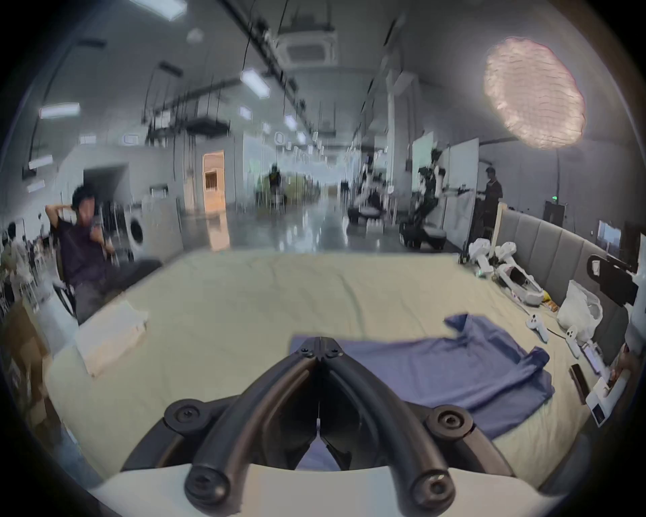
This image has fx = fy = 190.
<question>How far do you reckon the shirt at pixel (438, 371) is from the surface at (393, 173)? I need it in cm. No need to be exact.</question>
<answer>592 centimeters</answer>
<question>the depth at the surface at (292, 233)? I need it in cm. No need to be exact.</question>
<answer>334 centimeters</answer>
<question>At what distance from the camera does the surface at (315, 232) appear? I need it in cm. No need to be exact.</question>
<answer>342 centimeters</answer>
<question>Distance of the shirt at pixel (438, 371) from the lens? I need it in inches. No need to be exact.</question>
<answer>13 inches</answer>
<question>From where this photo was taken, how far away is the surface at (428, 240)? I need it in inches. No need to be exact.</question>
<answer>95 inches</answer>
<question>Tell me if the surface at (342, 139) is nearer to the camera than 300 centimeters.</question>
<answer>no</answer>
